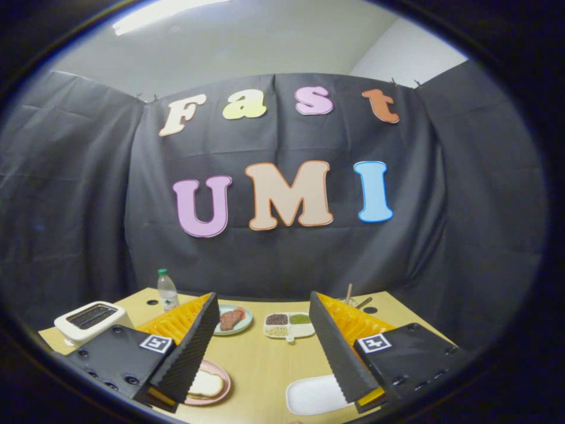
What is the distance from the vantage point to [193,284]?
2.720 ft

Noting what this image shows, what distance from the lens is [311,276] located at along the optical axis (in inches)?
32.14

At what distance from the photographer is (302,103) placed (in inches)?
34.25

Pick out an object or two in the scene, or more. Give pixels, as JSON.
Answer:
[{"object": "counter", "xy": [260, 365]}, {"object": "pink plate", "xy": [224, 376]}, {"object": "white tray", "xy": [313, 396]}]

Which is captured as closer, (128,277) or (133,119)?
(128,277)

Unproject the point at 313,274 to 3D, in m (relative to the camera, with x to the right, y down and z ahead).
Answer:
(0.144, 0.317, 0.817)

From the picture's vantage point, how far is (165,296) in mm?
474

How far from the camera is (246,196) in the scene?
0.84 metres

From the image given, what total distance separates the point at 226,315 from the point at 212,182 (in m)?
0.66

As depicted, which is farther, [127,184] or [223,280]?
[127,184]

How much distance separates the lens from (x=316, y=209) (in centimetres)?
83.2

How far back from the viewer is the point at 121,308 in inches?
11.00

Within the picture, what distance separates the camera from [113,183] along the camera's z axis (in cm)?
79.0

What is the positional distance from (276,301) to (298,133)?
2.994 feet

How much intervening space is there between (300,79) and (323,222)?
953 mm

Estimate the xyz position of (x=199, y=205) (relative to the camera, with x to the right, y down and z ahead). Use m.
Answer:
(-0.392, -0.040, 0.852)

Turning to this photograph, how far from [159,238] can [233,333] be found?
0.68 m
